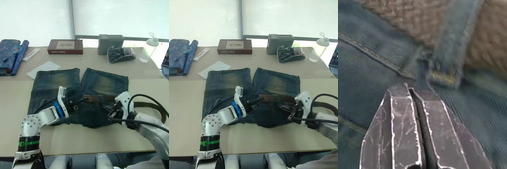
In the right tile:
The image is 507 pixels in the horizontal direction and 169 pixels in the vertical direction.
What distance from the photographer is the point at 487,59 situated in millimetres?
110

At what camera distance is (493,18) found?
10.8cm

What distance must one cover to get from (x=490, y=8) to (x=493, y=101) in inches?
1.70

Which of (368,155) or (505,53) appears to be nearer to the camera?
(368,155)

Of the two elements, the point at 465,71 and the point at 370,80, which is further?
the point at 370,80

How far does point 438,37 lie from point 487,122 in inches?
1.75

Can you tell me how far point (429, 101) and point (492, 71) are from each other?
0.043 metres

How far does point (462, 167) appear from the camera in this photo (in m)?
0.063

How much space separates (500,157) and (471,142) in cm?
5.5

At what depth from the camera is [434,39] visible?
0.113 metres

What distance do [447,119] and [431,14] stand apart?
5.8cm

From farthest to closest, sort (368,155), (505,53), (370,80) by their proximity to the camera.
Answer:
(370,80) → (505,53) → (368,155)

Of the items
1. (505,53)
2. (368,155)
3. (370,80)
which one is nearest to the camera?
(368,155)

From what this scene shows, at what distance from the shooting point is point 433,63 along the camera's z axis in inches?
4.64

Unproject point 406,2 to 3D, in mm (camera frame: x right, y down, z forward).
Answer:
(-8, -38, 120)

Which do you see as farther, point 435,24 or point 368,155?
point 435,24

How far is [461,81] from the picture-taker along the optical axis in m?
0.125

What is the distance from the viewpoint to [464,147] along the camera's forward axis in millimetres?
68

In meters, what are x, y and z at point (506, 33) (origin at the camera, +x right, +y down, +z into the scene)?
(0.034, -0.021, 0.108)

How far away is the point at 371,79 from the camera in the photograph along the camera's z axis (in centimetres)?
15.4

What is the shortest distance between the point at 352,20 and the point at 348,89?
5.4 cm

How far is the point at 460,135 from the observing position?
2.78 inches

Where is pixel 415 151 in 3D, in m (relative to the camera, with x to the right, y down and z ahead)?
(-0.002, 0.016, 0.064)
